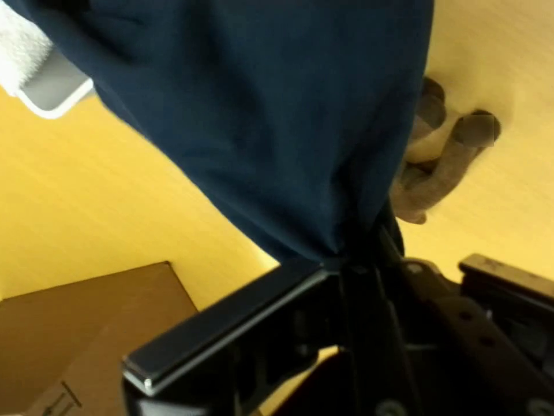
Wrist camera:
At which pixel can you see a plush animal, and how far away, in inches? If it isn't there, say can't see it.
Answer:
(437, 173), 15 inches
Quick check: how far is the spot at pixel (505, 134) from the spot at pixel (519, 106), in inches? Roughly is fine.
Answer:
1 inch
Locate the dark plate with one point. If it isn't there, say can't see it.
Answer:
can't see it
